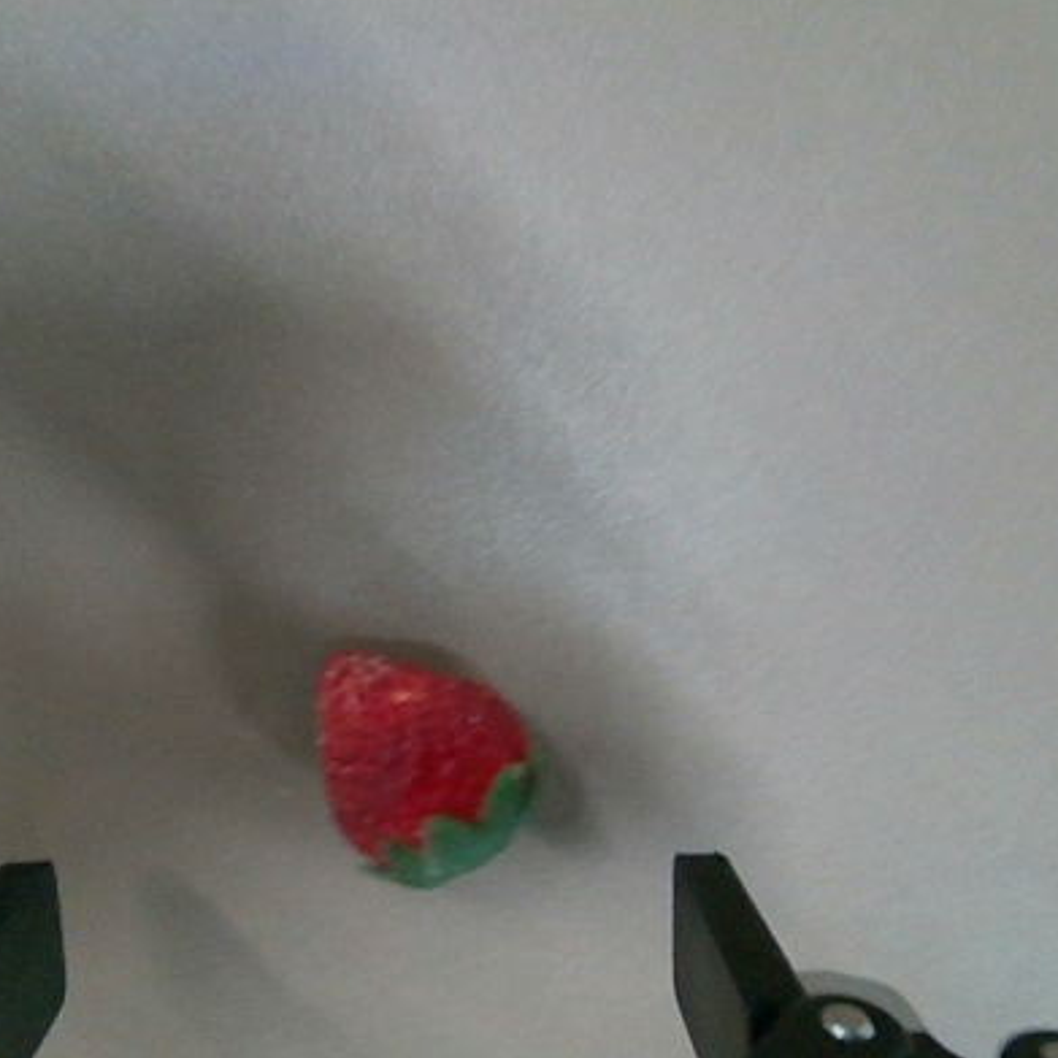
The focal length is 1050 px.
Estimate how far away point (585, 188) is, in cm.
15.8
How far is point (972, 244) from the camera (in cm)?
16.5
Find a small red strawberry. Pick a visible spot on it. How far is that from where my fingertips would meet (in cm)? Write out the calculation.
Where the fingertips would meet: at (370, 905), depth ≈ 16.4 cm
Small red strawberry: at (423, 750), depth ≈ 14.7 cm
Forward = object depth - fingertip depth = 14.7 - 16.4 = -1.7 cm
Right of the fingertips ≈ 0.9 cm
Down from the fingertips ≈ -2.8 cm
Straight-line distance = sqrt(forward^2 + right^2 + down^2) = sqrt((-1.7)^2 + 0.9^2 + (-2.8)^2) = 3.4 cm
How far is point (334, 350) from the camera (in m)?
0.158
